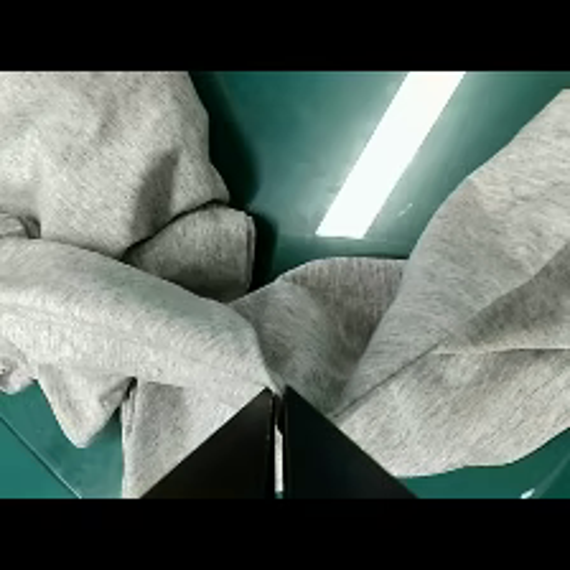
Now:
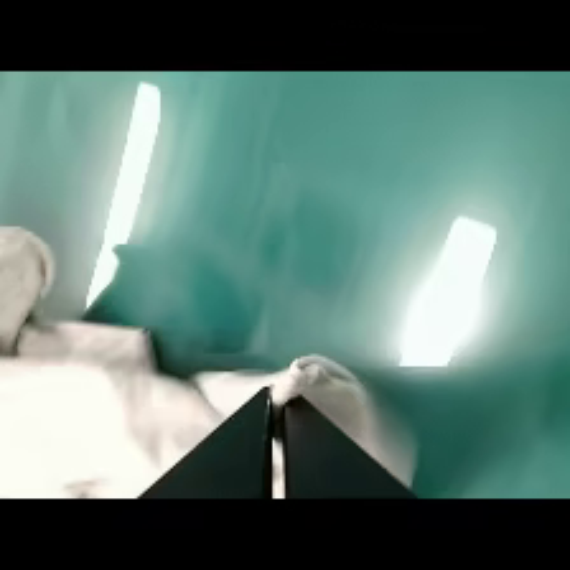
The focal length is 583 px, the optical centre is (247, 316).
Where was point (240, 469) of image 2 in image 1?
on the gripper
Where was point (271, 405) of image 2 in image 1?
on the gripper
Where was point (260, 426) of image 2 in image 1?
on the gripper
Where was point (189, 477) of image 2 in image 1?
on the gripper
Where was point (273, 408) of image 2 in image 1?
on the gripper
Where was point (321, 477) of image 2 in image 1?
on the gripper
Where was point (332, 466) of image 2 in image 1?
on the gripper
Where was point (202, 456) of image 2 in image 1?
on the gripper
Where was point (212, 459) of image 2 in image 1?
on the gripper
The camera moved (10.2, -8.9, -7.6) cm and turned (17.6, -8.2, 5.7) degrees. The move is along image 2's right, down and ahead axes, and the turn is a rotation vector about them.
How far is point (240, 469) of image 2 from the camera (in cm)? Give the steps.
Same point in image 1: it moves with the camera, so can't triangulate
Depth by eye ≈ 11.4 cm
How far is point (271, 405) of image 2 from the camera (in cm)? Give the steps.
Same point in image 1: it moves with the camera, so can't triangulate
Depth by eye ≈ 15.1 cm
